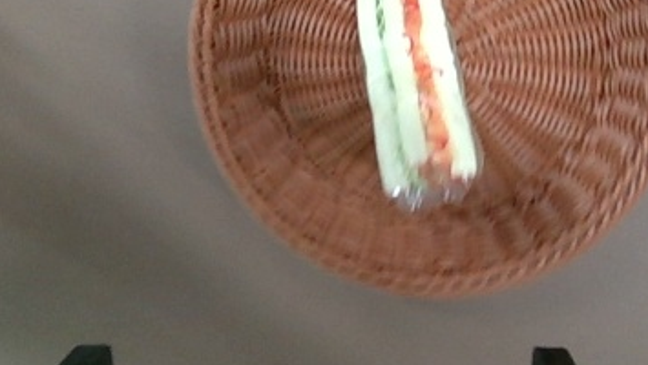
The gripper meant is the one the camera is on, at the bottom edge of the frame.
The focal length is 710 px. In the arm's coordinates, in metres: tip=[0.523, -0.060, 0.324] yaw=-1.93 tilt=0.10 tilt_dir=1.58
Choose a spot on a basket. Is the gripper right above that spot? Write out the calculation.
Basket: pixel (577, 48)
Spot straight below the gripper: (394, 149)
Offset right in the picture ≈ 0.109 m
Offset up in the picture ≈ 0.042 m
Picture right, in the arm's axes = (cos(yaw), sin(yaw)) = (cos(-1.93), sin(-1.93)) = (-0.352, -0.936)
Picture up, in the arm's axes = (-sin(yaw), cos(yaw)) = (0.936, -0.352)
Move = offset right × picture right + offset up × picture up = 0.109 × (-0.352, -0.936) + 0.042 × (0.936, -0.352) = (0.001, -0.117) m
Target = tip + move = (0.523, -0.060) + (0.001, -0.117) = (0.524, -0.177) m
Distance to move = √(0.001² + (-0.117)²) = 0.117 m
Lined up (within 0.02 m)? 0.117 ≥ 0.02, so no
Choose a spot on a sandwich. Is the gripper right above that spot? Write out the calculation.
Sandwich: pixel (413, 73)
Spot straight below the gripper: (394, 149)
Offset right in the picture ≈ 0.009 m
Offset up in the picture ≈ 0.035 m
Picture right, in the arm's axes = (cos(yaw), sin(yaw)) = (cos(-1.93), sin(-1.93)) = (-0.352, -0.936)
Picture up, in the arm's axes = (-sin(yaw), cos(yaw)) = (0.936, -0.352)
Move = offset right × picture right + offset up × picture up = 0.009 × (-0.352, -0.936) + 0.035 × (0.936, -0.352) = (0.030, -0.021) m
Target = tip + move = (0.523, -0.060) + (0.030, -0.021) = (0.553, -0.081) m
Distance to move = √(0.030² + (-0.021)²) = 0.037 m
Lined up (within 0.02 m)? 0.037 ≥ 0.02, so no
